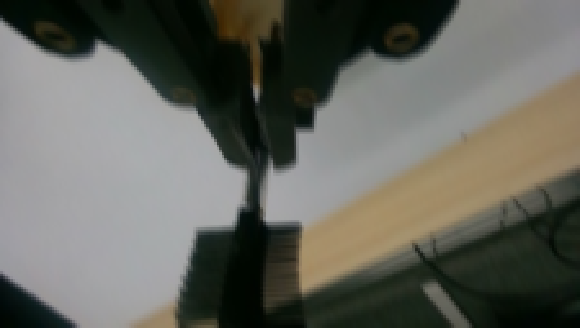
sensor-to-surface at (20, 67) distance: 28.0 cm
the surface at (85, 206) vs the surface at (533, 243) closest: the surface at (85, 206)
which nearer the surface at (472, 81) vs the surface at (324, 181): the surface at (472, 81)
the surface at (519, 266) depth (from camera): 120.5 cm
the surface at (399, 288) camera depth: 131.9 cm
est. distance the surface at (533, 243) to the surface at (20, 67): 154.0 cm
